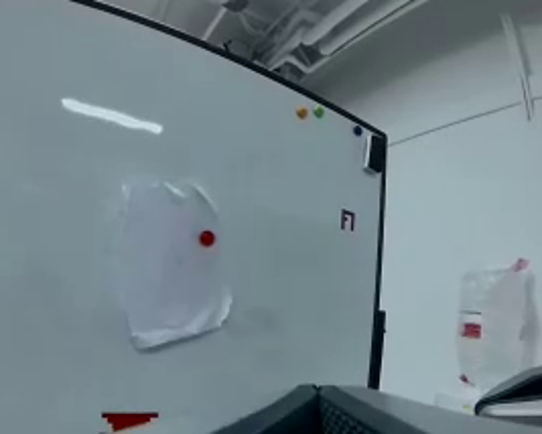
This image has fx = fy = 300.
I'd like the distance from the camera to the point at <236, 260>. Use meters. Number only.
0.661
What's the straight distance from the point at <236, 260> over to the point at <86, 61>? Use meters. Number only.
0.522
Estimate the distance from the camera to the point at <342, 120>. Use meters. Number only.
0.885
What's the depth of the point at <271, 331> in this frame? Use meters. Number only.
0.672
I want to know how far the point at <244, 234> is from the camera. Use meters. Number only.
0.681
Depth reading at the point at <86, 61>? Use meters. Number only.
0.565
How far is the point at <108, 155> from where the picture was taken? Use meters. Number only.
0.568
